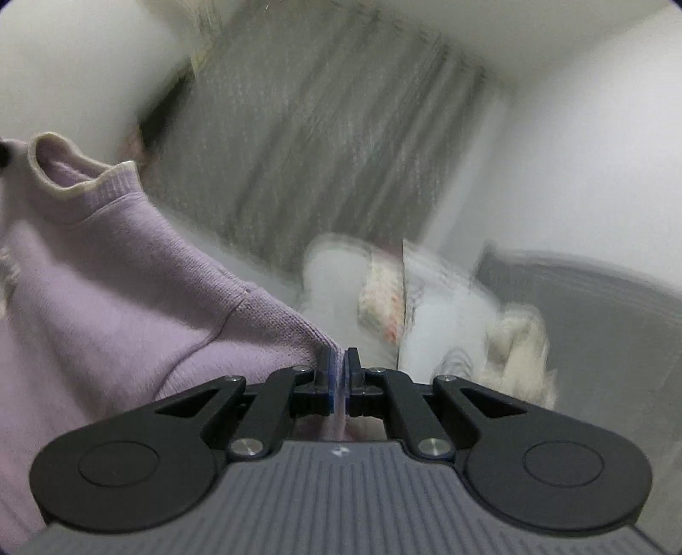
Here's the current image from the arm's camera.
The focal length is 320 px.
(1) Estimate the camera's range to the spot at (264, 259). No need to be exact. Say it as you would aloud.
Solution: two hundred sixty centimetres
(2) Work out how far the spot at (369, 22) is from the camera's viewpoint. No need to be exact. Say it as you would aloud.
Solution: two hundred seventeen centimetres
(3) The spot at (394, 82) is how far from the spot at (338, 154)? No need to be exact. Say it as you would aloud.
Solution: eighty-four centimetres
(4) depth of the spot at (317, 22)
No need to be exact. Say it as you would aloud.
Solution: two hundred fourteen centimetres
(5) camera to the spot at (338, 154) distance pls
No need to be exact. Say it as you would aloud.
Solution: two hundred forty-five centimetres
